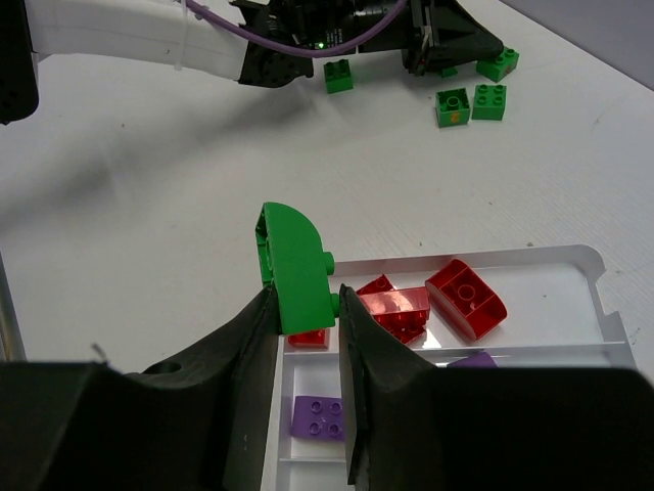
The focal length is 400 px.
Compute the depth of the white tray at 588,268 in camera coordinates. It's 33.9 centimetres away.
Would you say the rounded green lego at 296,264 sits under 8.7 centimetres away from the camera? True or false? False
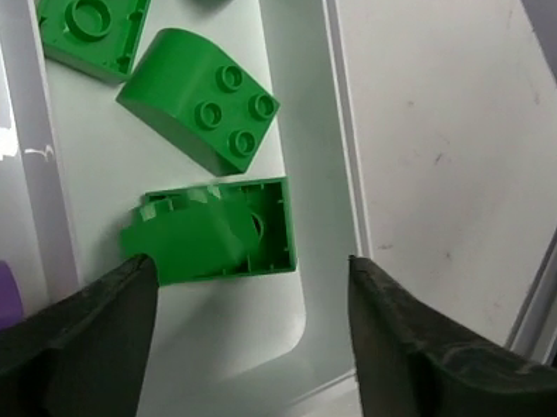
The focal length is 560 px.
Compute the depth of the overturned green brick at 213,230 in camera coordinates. It's 17.0 centimetres away.
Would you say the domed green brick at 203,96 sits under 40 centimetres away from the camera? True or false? True
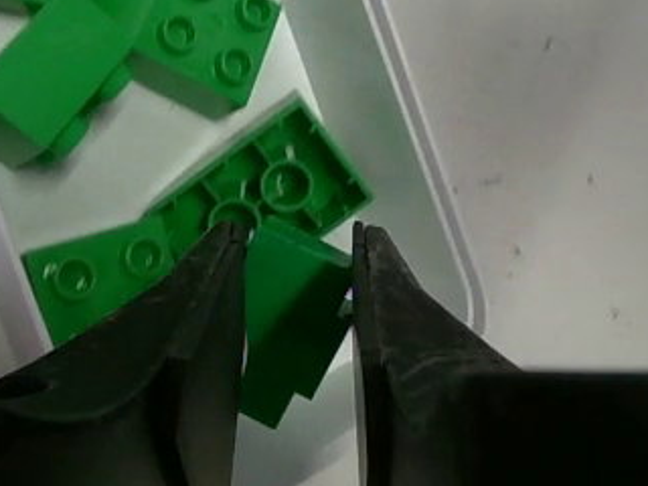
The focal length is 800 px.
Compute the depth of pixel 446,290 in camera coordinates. It's 22.2 centimetres away.
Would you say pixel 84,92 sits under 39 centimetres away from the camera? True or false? True
